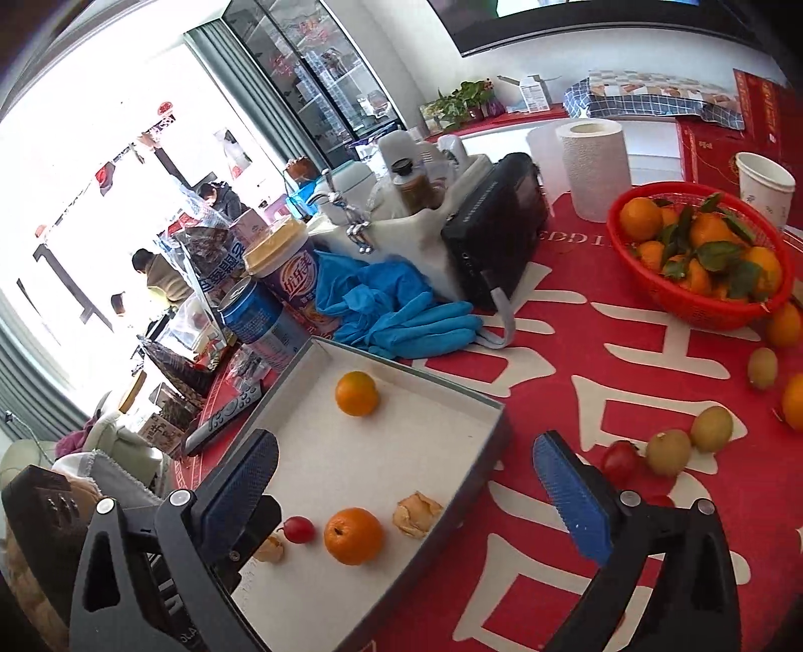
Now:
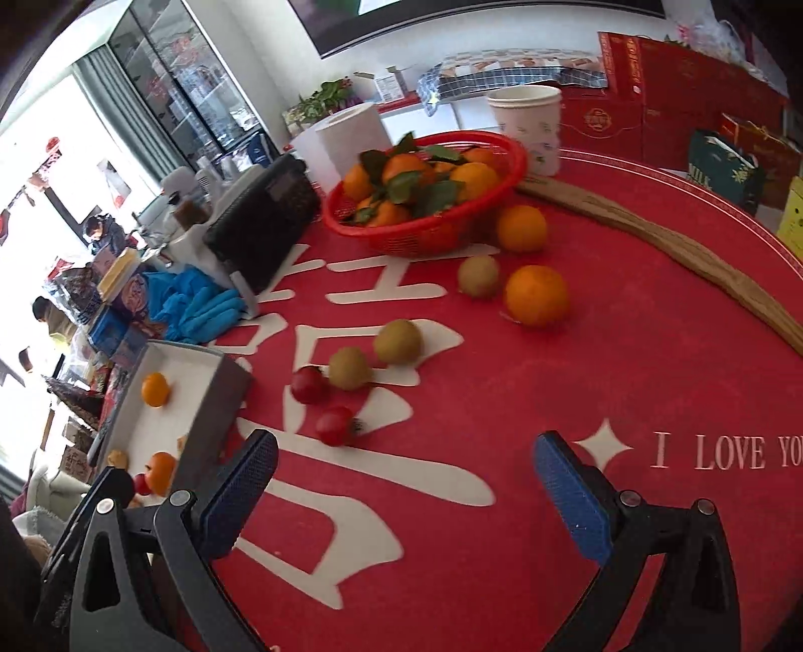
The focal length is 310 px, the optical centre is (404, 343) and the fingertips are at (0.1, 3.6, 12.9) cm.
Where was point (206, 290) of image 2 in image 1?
[427, 295]
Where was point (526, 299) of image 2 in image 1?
[802, 406]
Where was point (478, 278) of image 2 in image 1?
[769, 372]
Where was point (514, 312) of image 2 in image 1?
[787, 414]
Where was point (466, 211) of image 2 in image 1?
[776, 306]
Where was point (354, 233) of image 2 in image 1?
[673, 291]
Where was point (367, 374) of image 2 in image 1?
[685, 460]
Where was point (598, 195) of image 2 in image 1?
out of view
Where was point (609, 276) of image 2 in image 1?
out of view
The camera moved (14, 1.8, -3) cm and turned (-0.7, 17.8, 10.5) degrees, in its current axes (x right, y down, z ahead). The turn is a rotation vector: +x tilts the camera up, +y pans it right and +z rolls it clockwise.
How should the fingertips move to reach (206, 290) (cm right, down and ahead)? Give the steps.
Match in image 1: (427, 295)
Lens distortion: too large to triangulate
Depth ≈ 27.2 cm
Right of the camera ≈ -20.7 cm
Down from the camera ≈ -5.6 cm
Offset = (right, down, depth) - fingertips = (-20.7, -5.6, 27.2) - (0.1, 3.6, 12.9) = (-20.8, -9.2, 14.3) cm
Between the fingers? no
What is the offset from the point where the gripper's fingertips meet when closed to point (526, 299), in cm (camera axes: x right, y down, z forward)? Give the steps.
Match in image 1: (802, 406)
Lens distortion: too large to triangulate
Depth ≈ 14.9 cm
Right of the camera ≈ 6.2 cm
Down from the camera ≈ -2.3 cm
Offset = (right, down, depth) - fingertips = (6.2, -2.3, 14.9) - (0.1, 3.6, 12.9) = (6.1, -5.9, 2.0) cm
Between the fingers? no
